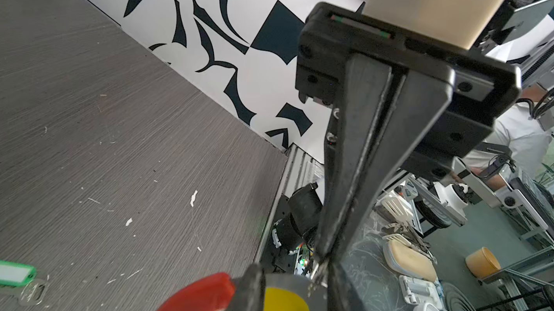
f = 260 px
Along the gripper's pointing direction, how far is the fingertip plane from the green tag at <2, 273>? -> ~13.3 centimetres
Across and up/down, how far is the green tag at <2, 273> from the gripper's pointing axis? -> Left 31.7 centimetres, down 17.1 centimetres
